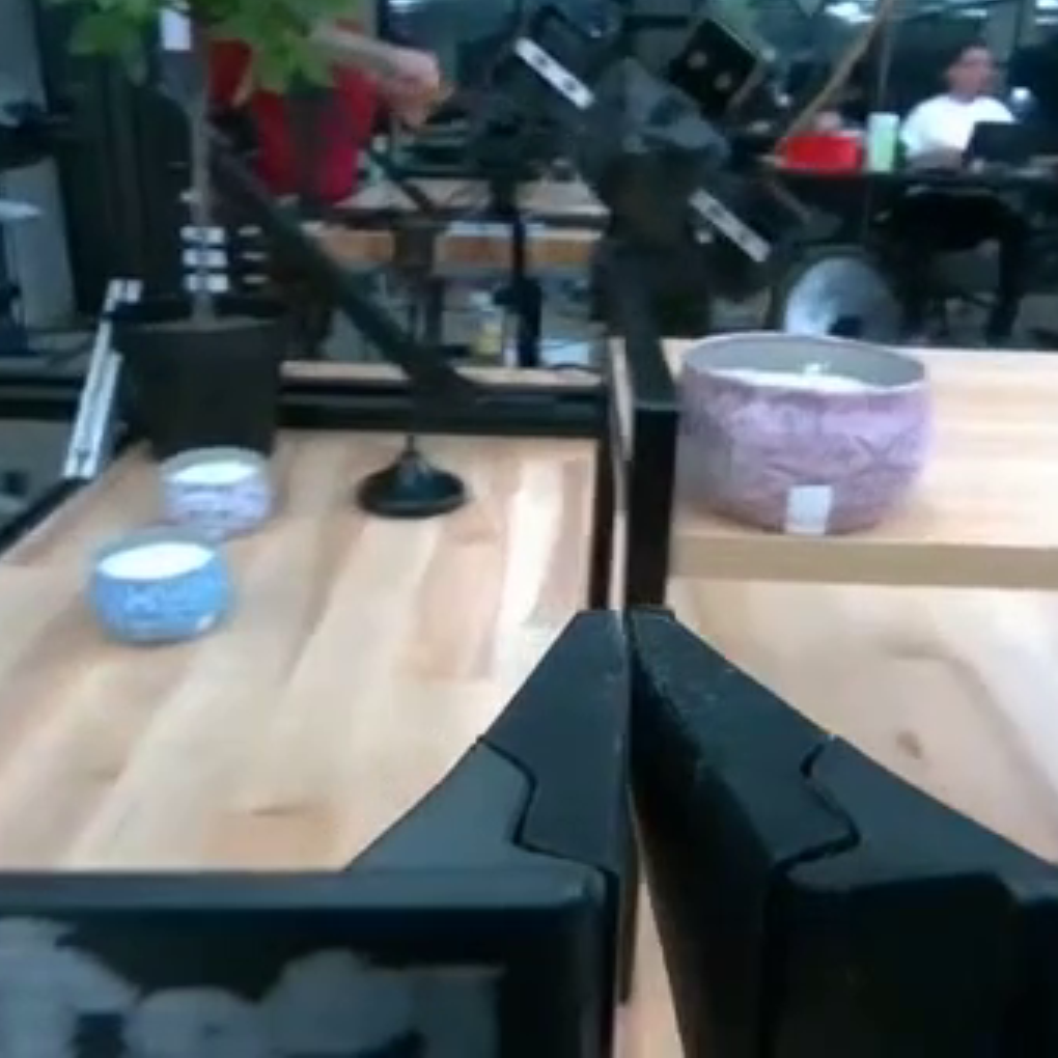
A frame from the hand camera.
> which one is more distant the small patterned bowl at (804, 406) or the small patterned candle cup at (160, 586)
the small patterned candle cup
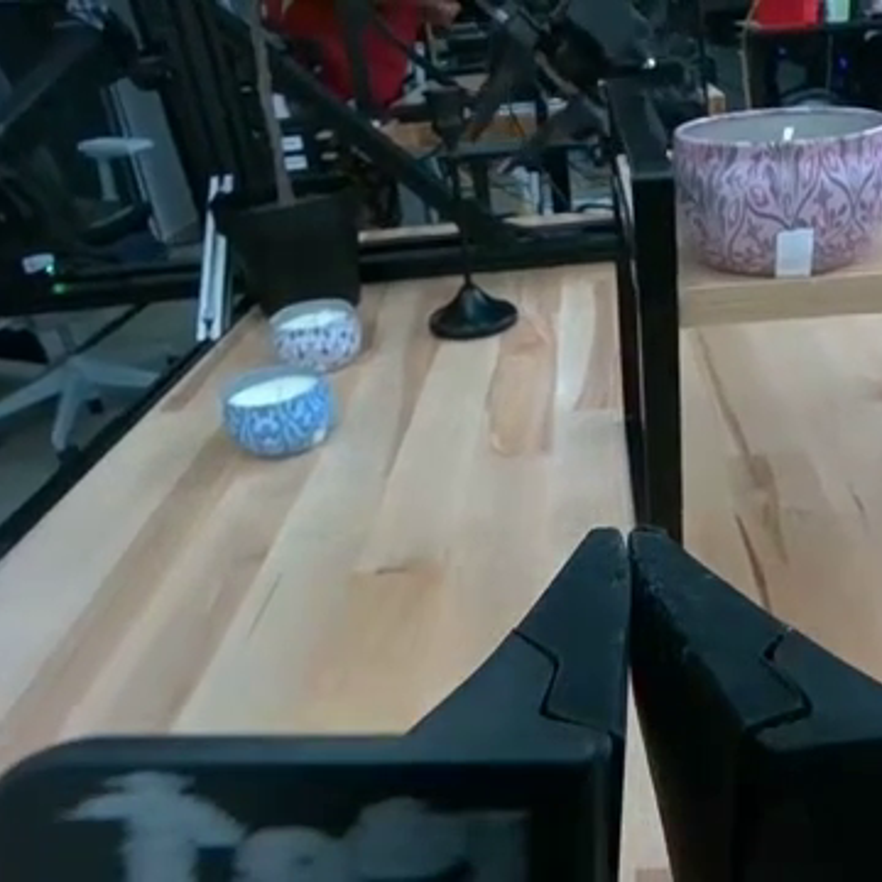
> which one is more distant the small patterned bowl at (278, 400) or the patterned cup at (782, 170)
the small patterned bowl
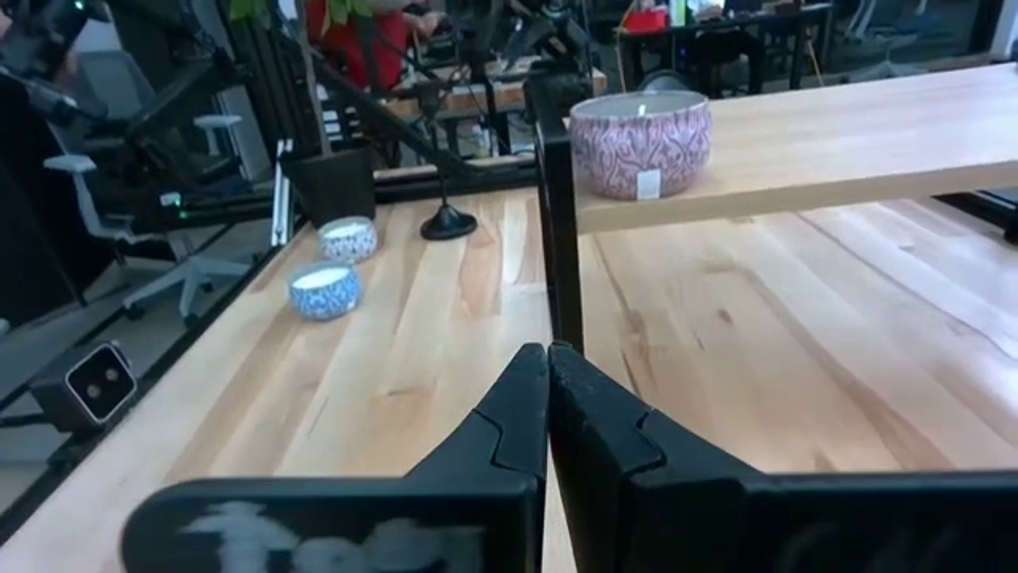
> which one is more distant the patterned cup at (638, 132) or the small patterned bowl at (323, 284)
the small patterned bowl
